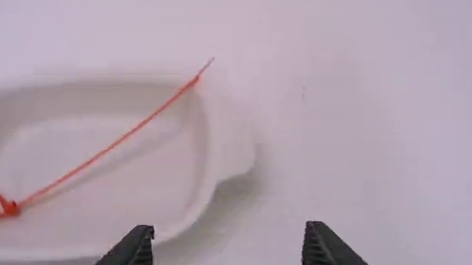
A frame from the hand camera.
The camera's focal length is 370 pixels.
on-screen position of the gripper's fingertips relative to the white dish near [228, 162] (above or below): below
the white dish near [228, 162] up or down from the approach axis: down
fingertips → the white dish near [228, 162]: 14.5 centimeters
